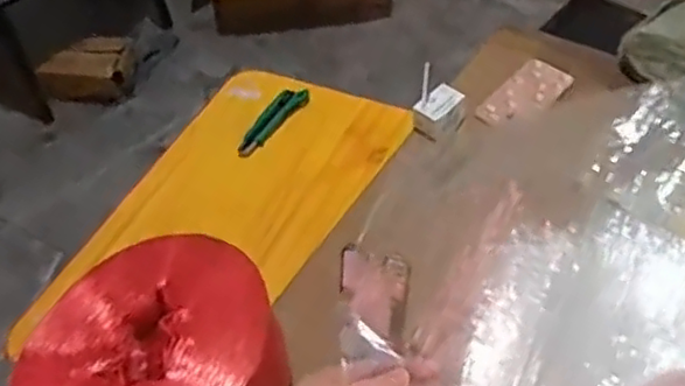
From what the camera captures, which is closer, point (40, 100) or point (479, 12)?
point (40, 100)

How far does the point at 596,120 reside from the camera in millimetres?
1124

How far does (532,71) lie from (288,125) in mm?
390

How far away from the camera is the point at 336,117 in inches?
46.28

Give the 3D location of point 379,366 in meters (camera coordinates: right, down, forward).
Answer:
(0.025, 0.115, 0.493)

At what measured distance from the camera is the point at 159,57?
2215 mm

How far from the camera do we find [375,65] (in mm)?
2464

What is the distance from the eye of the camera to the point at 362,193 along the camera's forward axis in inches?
39.61

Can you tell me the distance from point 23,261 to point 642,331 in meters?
1.70

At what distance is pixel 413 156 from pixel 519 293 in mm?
480

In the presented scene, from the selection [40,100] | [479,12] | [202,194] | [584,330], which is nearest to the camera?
[584,330]

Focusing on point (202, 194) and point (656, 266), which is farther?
point (202, 194)

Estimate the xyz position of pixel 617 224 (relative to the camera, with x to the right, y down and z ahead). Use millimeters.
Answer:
(227, 26, 606)

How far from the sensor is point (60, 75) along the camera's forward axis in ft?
6.88

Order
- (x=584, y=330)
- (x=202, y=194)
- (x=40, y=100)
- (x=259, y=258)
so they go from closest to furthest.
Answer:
(x=584, y=330)
(x=259, y=258)
(x=202, y=194)
(x=40, y=100)

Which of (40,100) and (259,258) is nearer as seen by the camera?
(259,258)

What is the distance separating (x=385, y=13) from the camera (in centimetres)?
247.1

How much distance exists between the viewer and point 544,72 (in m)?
1.14

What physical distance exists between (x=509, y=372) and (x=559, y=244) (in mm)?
122

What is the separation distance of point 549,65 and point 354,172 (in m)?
0.37

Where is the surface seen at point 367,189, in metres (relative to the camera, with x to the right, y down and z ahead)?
(0.033, -0.005, 1.004)

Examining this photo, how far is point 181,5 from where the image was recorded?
7.516 feet

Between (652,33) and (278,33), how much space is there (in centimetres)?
147.1
